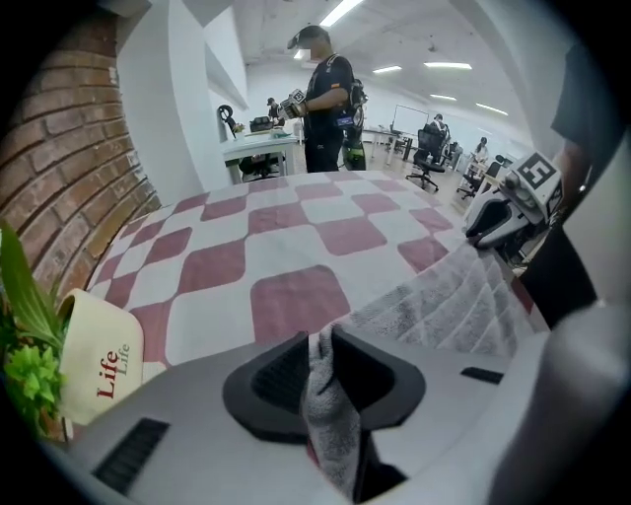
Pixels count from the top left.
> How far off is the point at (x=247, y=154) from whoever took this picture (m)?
0.801
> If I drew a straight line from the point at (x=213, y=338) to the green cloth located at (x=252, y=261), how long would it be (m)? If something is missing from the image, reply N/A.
N/A
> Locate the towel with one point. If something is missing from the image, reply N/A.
(x=320, y=380)
